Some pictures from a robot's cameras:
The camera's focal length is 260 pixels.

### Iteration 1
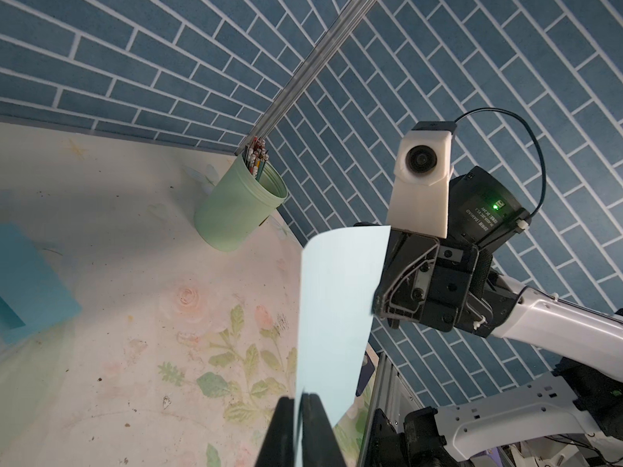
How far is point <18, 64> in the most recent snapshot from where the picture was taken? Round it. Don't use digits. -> Thirty-three centimetres
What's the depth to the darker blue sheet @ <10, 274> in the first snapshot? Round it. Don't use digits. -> Twenty-five centimetres

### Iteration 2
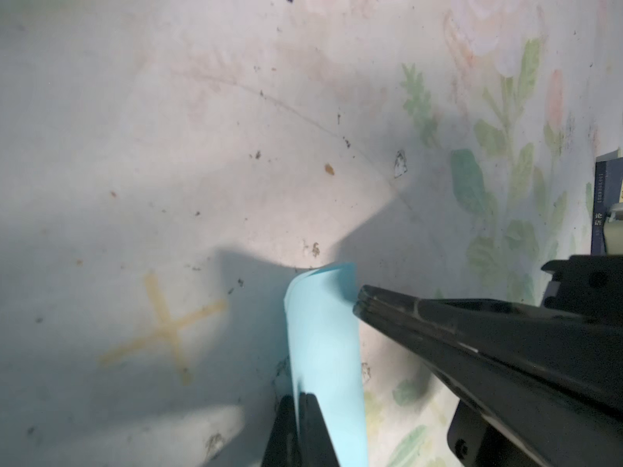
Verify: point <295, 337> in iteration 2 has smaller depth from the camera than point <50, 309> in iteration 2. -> No
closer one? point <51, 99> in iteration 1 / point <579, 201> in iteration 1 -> Point <51, 99> in iteration 1
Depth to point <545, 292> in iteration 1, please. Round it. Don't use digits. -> Sixty-two centimetres
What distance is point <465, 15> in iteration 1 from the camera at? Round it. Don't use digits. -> Sixty centimetres
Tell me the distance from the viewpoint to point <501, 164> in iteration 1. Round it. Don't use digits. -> Sixty-one centimetres
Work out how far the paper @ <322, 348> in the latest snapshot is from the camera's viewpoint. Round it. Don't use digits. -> Ten centimetres
